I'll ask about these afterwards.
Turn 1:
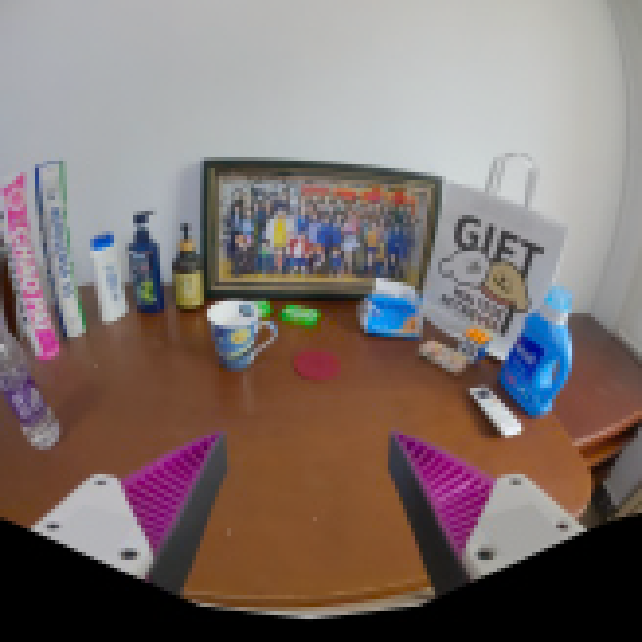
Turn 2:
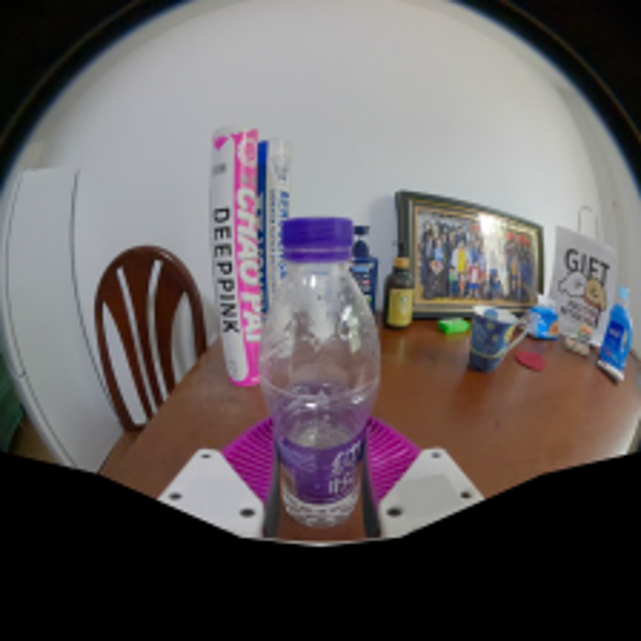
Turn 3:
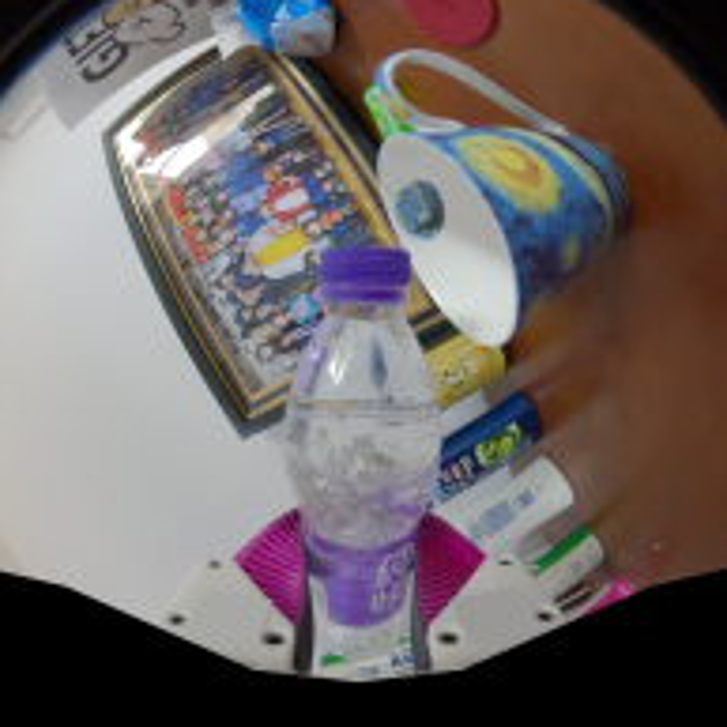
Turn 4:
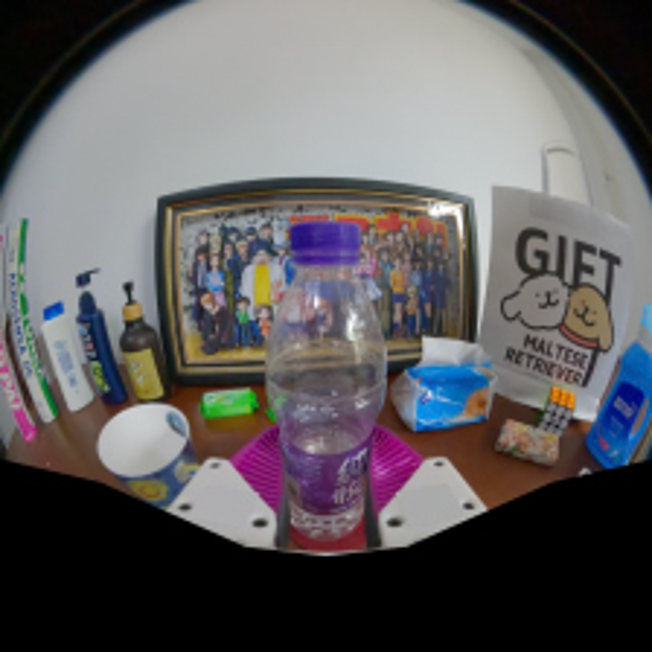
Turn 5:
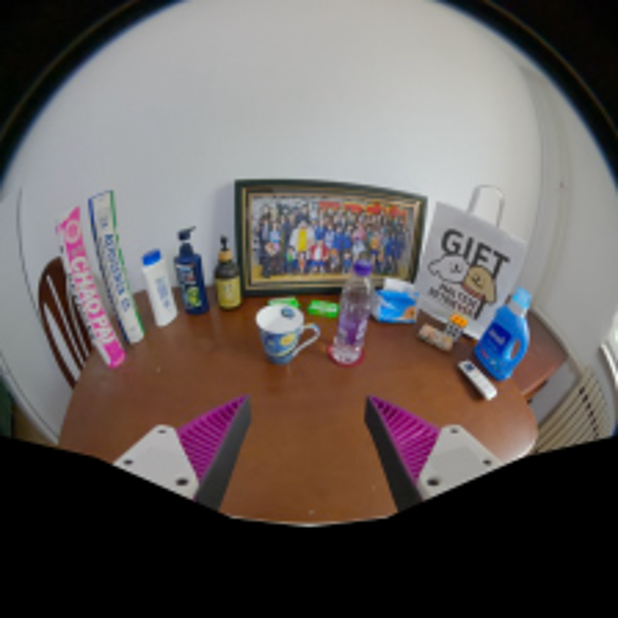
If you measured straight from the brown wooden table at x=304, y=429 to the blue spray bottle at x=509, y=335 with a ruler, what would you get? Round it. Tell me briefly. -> Around 53 centimeters, point to point.
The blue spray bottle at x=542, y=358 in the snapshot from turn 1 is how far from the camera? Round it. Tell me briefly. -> Approximately 53 centimeters.
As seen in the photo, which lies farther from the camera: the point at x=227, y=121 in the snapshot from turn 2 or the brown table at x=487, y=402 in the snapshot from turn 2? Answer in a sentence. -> It's the point at x=227, y=121 in the snapshot from turn 2.
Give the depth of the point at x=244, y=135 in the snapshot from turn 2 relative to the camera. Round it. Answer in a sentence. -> The camera is 25 centimeters from the point at x=244, y=135 in the snapshot from turn 2.
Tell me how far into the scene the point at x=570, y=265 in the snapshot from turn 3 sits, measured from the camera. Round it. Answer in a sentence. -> I'd estimate 10 centimeters.
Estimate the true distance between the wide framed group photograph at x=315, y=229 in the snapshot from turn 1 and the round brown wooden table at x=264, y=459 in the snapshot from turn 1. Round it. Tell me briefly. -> Close to 56 centimeters.
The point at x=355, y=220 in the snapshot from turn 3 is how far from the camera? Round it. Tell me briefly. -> Roughly 37 centimeters from the viewpoint.
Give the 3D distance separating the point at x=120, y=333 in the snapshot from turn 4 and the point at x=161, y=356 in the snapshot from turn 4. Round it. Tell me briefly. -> Close to 22 centimeters.
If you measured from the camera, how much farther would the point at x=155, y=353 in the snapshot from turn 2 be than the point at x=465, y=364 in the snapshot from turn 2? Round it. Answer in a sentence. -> The point at x=155, y=353 in the snapshot from turn 2 is farther by 20 centimeters.
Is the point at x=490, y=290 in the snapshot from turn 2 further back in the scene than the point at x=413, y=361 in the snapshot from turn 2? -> yes
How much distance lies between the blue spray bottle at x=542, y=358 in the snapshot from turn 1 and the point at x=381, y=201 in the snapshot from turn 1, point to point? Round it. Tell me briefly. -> About 53 centimeters.
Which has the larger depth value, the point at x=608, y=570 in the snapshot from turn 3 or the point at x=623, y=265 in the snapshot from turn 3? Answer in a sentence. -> The point at x=608, y=570 in the snapshot from turn 3 lies farther out.
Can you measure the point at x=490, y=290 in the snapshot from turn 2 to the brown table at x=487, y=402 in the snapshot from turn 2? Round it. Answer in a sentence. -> They're about 47 centimeters apart.
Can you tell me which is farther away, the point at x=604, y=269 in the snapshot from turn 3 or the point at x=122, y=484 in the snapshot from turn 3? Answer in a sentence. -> The point at x=122, y=484 in the snapshot from turn 3 is deeper.
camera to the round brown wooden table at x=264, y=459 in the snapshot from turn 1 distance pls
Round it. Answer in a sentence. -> The camera is 45 centimeters from the round brown wooden table at x=264, y=459 in the snapshot from turn 1.
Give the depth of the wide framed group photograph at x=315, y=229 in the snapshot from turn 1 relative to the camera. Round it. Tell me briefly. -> Maybe 82 centimeters.
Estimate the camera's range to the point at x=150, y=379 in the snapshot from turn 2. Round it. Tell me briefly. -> Estimated at 61 centimeters.
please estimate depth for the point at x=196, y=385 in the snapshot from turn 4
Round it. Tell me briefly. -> 41 centimeters from the camera.
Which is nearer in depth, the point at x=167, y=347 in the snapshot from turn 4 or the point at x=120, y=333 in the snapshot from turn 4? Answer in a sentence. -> The point at x=167, y=347 in the snapshot from turn 4 is closer.
